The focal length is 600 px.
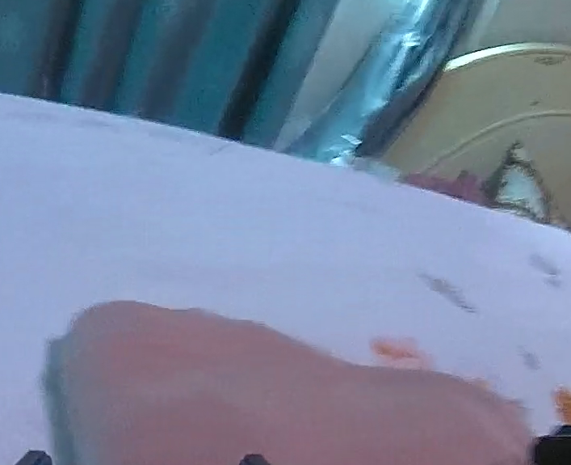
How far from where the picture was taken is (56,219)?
11.77 inches

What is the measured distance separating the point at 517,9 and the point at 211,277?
152.6 centimetres

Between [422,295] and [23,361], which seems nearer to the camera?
[23,361]

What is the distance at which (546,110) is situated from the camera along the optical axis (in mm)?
1645

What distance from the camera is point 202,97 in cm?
127.5

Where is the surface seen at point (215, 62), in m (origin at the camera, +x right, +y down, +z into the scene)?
(-0.137, -0.364, 1.244)

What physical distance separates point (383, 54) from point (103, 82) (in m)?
0.66

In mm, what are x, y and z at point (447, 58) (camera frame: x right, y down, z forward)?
(410, -427, 1396)

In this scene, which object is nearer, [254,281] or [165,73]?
[254,281]

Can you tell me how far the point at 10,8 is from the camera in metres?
1.02

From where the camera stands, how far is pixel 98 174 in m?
0.36

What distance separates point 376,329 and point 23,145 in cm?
24.6

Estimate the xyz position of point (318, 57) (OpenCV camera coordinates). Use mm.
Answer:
(91, -416, 1394)

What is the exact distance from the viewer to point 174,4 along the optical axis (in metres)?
1.15

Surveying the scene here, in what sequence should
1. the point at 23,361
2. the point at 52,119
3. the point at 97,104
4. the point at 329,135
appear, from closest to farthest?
the point at 23,361
the point at 52,119
the point at 97,104
the point at 329,135

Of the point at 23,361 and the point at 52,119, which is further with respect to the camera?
the point at 52,119

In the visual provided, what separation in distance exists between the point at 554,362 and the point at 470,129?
1.26 m

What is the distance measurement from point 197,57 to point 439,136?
2.284ft

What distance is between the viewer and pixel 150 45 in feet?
3.89

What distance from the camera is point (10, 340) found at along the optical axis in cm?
21.5

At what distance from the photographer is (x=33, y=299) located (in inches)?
9.46

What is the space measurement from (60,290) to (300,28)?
3.566ft

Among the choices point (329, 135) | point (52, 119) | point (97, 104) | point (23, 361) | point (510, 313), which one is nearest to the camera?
point (23, 361)
